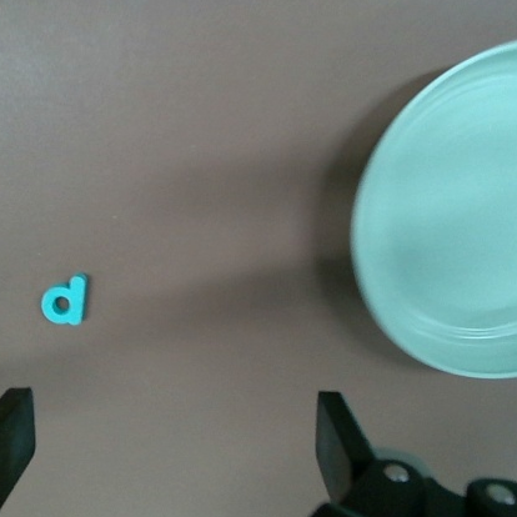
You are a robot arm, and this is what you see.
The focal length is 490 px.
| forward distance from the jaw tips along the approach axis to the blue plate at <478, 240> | 13.7 cm |
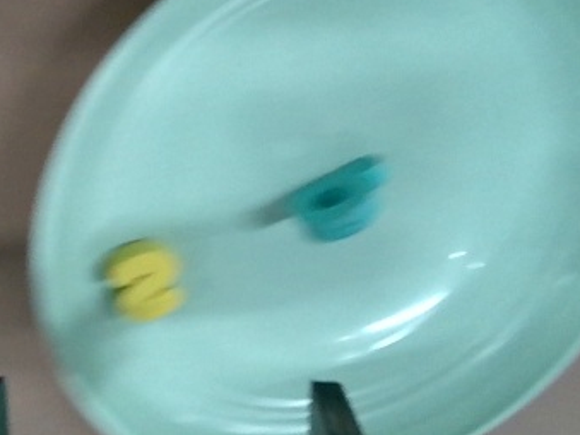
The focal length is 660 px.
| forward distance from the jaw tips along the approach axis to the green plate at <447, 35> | 4.5 cm |
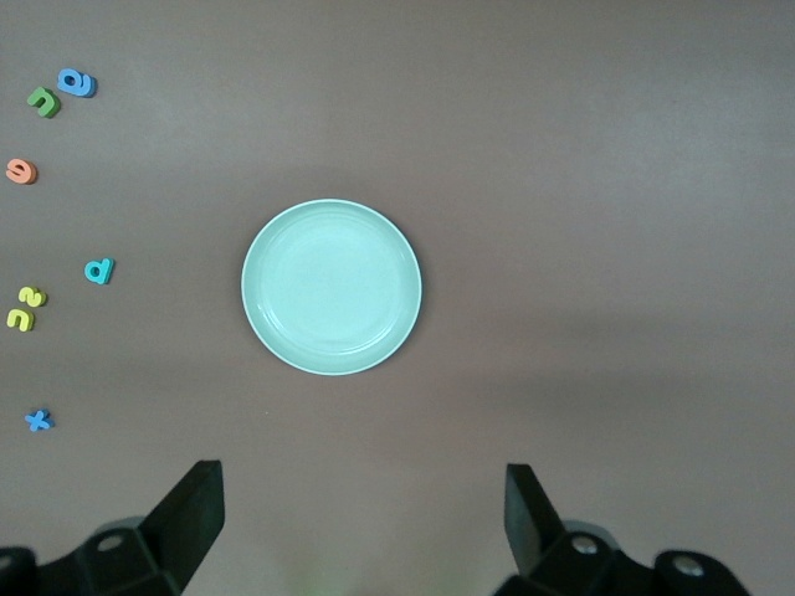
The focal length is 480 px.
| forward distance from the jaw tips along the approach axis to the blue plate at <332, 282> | 39.6 cm |
